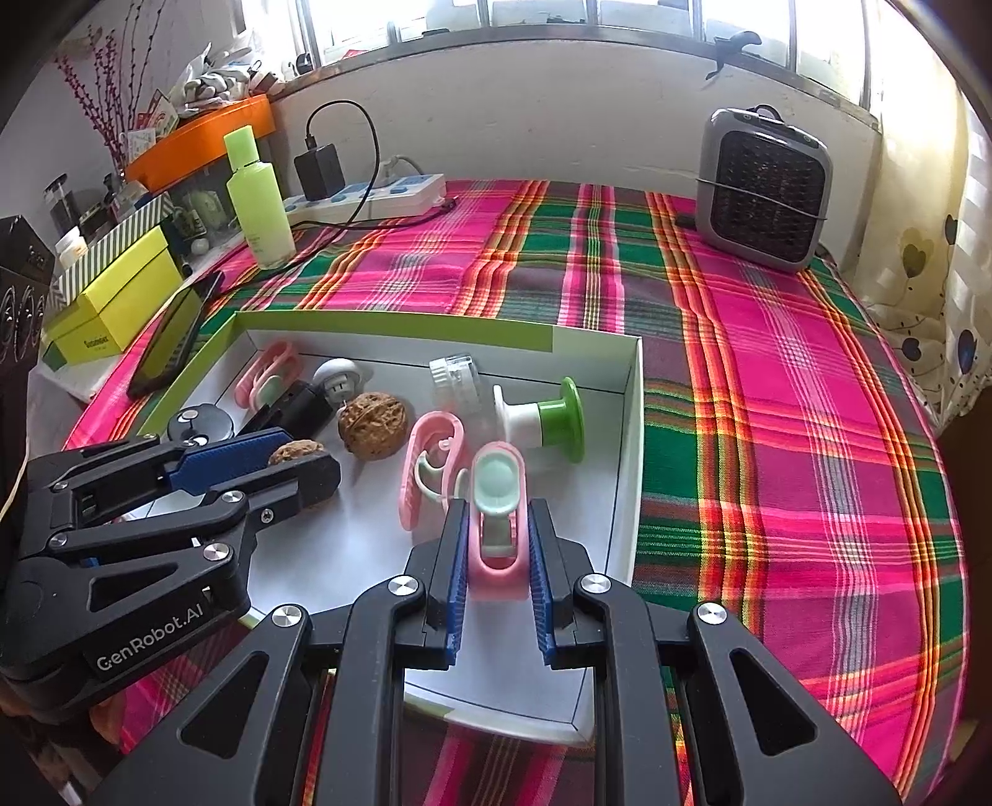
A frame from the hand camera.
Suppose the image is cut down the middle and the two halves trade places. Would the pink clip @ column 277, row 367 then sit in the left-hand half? No
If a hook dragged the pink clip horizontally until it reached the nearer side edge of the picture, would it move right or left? Left
